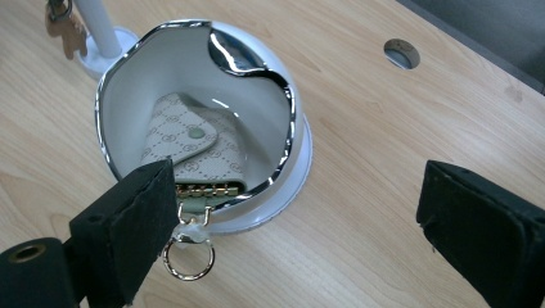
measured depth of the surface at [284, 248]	237 millimetres
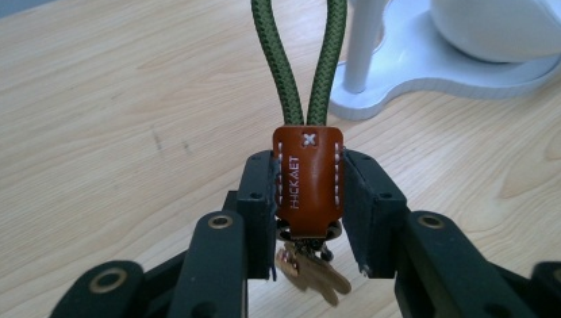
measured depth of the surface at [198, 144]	250 millimetres
